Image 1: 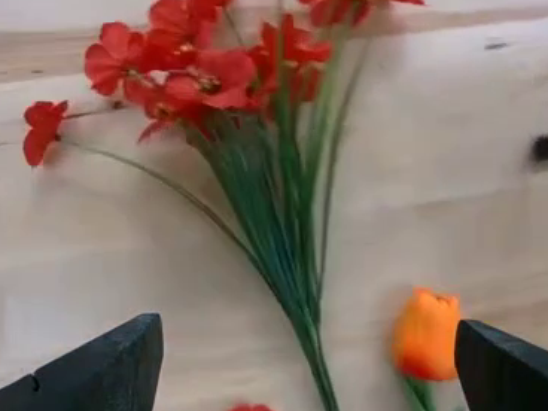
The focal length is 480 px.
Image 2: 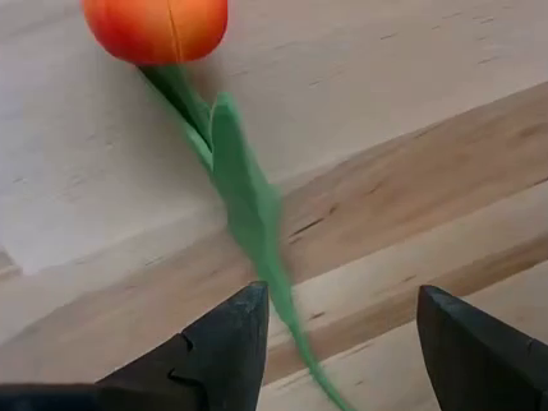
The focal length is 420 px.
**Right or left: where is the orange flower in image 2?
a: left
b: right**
a

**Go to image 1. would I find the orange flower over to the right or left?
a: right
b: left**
a

